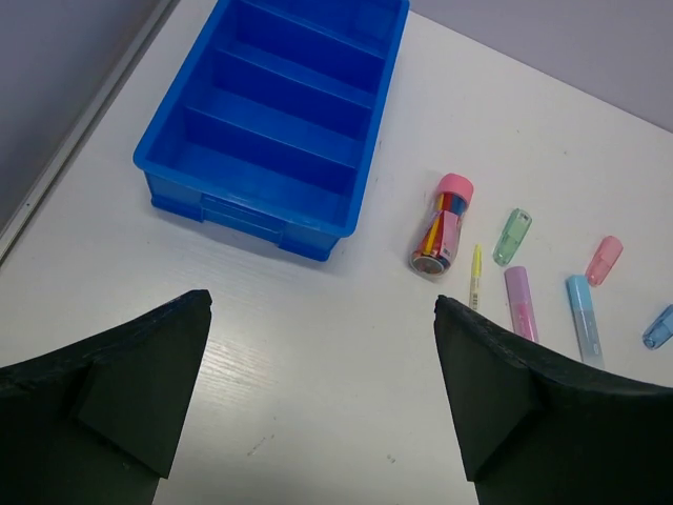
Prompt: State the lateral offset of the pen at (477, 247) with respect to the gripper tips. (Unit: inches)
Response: Close to 6.9 in to the right.

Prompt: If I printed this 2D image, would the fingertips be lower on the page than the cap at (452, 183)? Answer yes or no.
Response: Yes.

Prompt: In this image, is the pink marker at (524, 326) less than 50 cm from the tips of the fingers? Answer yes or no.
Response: Yes

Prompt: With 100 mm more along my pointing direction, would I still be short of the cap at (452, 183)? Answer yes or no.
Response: Yes

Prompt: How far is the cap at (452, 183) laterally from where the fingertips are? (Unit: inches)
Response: That's 5.4 in to the right.

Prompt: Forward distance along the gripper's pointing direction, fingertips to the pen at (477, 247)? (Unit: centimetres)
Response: Approx. 24.5 cm.

